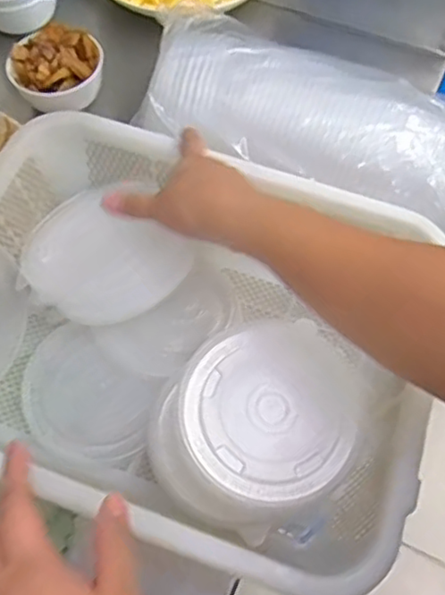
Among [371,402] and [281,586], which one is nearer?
[281,586]

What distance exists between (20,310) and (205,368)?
0.209 m

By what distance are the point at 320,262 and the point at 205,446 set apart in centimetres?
15.5

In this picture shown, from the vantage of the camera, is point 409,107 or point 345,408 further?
point 409,107

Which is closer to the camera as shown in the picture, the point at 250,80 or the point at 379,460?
the point at 379,460

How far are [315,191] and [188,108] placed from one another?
0.141 meters

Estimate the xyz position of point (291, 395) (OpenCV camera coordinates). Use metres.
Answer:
(0.051, 0.073, 0.458)

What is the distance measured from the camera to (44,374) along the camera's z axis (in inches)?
21.88

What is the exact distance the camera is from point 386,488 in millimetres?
431

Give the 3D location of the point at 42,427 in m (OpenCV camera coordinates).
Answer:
(-0.154, 0.111, 0.533)

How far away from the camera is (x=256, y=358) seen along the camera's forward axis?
467mm

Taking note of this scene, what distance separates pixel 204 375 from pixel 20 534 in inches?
7.29

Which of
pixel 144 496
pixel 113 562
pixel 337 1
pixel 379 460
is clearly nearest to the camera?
pixel 113 562

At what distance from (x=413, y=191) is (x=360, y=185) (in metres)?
0.045

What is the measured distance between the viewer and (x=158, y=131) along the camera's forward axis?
561mm

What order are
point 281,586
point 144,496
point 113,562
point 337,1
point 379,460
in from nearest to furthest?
point 113,562, point 281,586, point 379,460, point 144,496, point 337,1

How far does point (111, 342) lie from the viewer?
0.553m

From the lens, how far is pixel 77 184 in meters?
0.611

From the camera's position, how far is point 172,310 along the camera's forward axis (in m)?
0.561

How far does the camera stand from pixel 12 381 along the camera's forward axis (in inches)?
22.09

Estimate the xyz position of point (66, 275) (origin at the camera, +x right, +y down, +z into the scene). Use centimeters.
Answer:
(-13.4, -1.9, 53.2)

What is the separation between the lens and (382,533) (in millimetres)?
405

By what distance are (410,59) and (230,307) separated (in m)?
0.484
